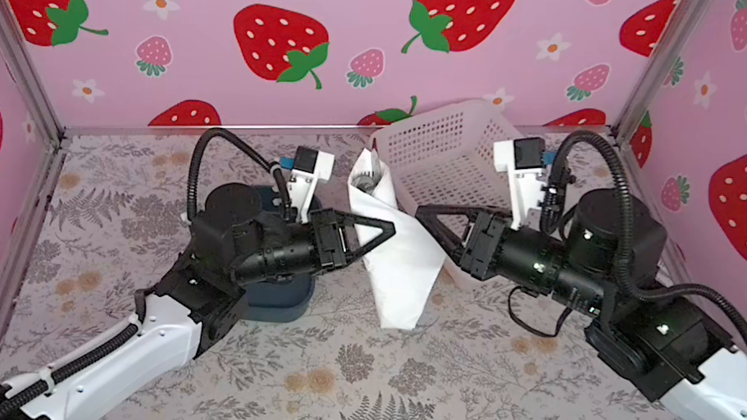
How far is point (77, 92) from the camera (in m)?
1.207
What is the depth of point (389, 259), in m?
0.695
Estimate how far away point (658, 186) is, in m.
1.168
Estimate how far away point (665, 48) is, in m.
1.107
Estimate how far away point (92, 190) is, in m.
1.146
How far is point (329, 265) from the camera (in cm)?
63.8
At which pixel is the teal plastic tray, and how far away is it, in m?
(281, 299), 0.921 m
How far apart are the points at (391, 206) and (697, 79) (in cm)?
71.6
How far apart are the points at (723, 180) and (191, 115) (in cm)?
97.7
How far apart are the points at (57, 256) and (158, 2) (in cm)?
48.2
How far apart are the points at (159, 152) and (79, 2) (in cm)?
31.8
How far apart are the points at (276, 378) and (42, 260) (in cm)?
47.0
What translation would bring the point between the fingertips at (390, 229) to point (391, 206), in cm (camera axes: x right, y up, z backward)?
0.0, 2.7, 0.5
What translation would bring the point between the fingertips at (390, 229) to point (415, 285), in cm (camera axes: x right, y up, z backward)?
2.6, -6.4, 1.8
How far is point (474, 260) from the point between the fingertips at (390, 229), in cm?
13.3
